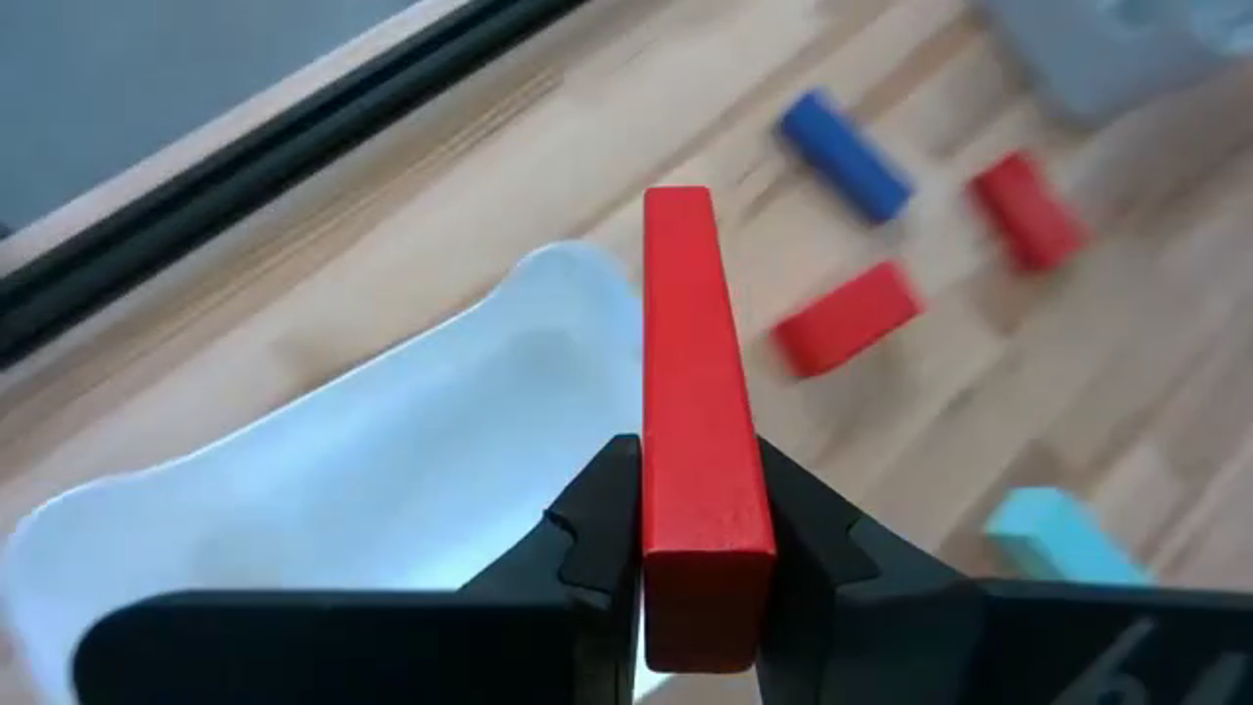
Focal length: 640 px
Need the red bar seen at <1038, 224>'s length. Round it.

0.06 m

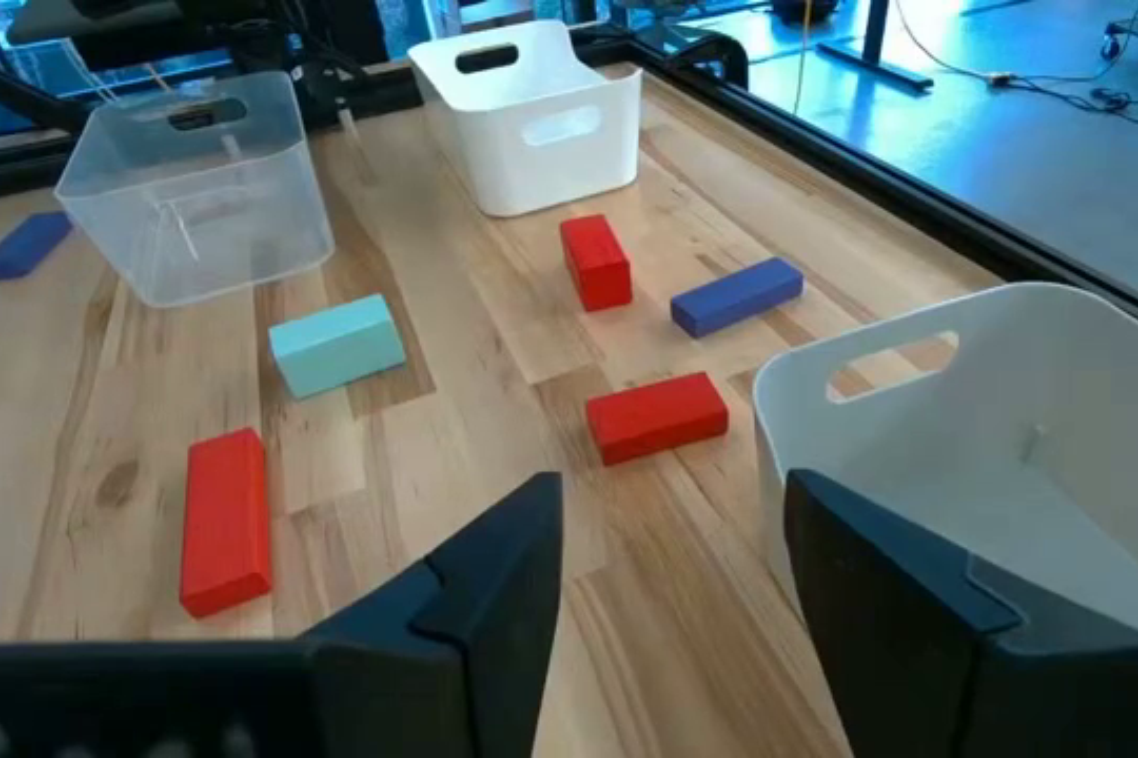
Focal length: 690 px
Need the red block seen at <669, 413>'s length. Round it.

0.06 m

